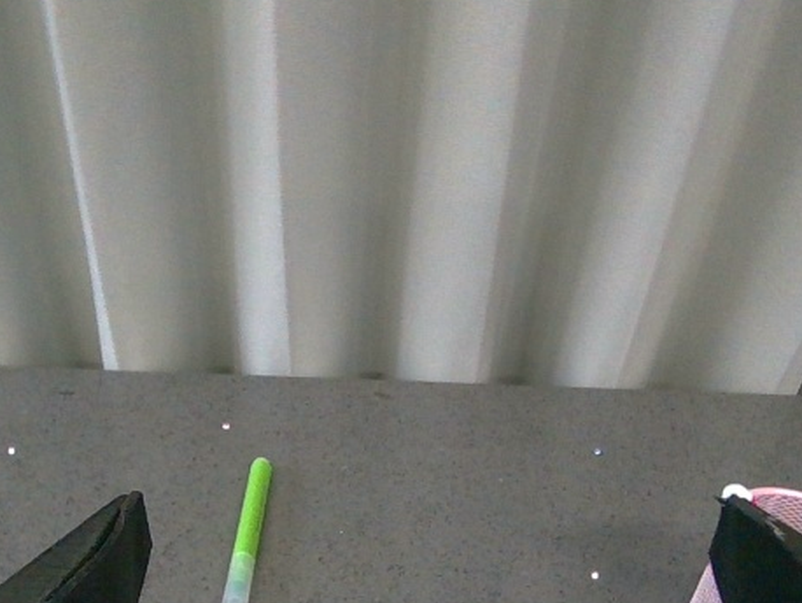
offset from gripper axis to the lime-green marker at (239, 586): 8 cm to the left, 26 cm down.
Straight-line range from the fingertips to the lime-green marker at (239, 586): 36 cm.
